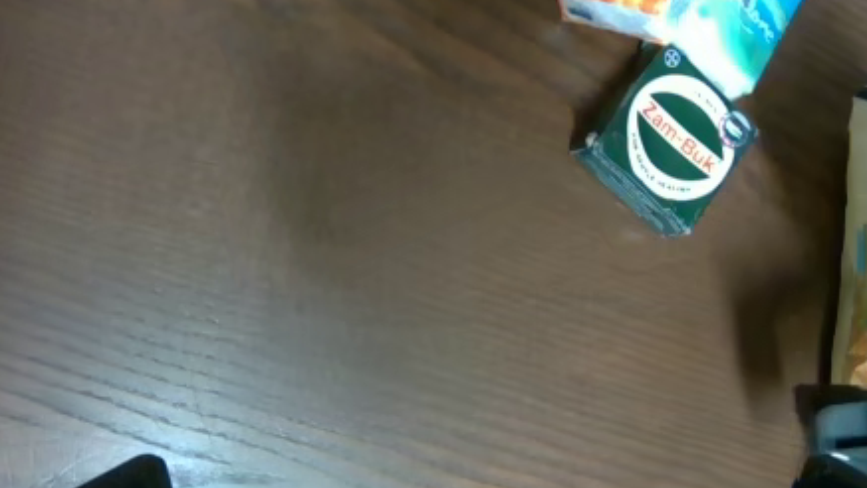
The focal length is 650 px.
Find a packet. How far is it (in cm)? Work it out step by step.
Location: (663, 147)
Opposite edges: (623, 202), (713, 88)
Apparent span = sqrt((713 - 623)^2 + (202 - 88)^2) = 145 px
True span: about 6.4 cm
Depth = focal length * true span / apparent span = 650 * 6.4 / 145 = 28.7 cm
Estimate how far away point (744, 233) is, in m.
0.324
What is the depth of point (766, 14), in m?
0.293
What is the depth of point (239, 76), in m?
0.259
